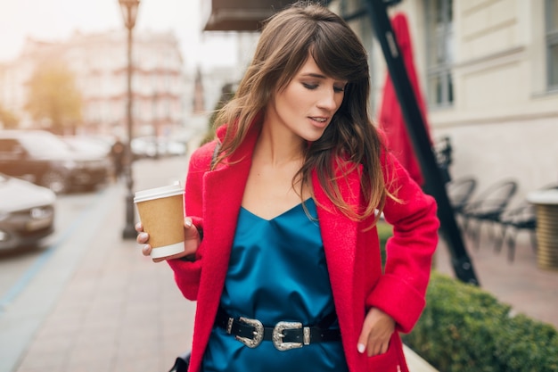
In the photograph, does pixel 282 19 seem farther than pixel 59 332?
No

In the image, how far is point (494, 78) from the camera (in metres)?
7.94

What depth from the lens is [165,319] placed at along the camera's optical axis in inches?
205

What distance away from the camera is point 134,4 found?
28.7 feet

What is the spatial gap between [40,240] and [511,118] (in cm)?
767

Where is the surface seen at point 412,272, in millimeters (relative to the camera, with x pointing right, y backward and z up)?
(415, -1686, -270)

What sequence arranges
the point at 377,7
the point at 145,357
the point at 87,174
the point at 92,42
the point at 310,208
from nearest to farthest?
the point at 310,208, the point at 377,7, the point at 145,357, the point at 87,174, the point at 92,42

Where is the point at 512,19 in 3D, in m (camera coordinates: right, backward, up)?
(3.23, -7.47, 2.30)

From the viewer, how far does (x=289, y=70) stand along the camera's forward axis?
159 centimetres

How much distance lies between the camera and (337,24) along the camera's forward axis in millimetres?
1598

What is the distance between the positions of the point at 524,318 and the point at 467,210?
189 inches

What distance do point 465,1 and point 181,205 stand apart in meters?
8.25

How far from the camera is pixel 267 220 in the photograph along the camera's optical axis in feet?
5.33

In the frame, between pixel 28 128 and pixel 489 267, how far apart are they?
74000 mm

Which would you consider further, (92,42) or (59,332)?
(92,42)

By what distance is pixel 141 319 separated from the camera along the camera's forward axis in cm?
525

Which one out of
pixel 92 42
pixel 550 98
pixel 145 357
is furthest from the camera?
pixel 92 42

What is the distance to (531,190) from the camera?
7188mm

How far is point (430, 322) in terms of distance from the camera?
312cm

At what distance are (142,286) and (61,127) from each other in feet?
168

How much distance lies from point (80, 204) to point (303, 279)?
48.7 feet

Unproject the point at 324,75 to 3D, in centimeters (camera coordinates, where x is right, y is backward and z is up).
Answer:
(13, -159, 32)

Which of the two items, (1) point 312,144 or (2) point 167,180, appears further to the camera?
(2) point 167,180
